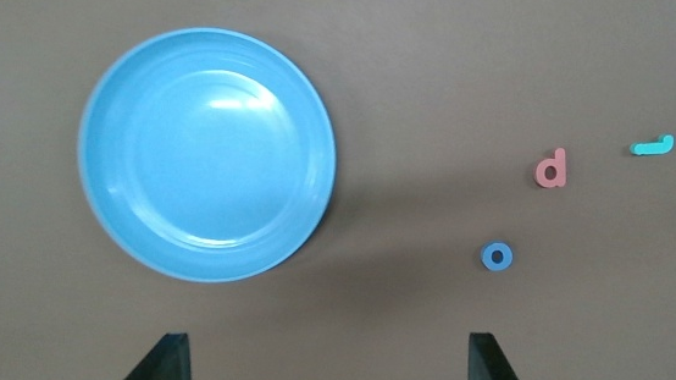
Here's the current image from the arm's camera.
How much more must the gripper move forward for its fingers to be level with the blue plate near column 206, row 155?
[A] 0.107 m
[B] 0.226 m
B
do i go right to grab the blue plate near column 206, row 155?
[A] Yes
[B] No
B
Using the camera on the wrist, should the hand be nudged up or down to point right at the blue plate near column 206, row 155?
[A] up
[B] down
A
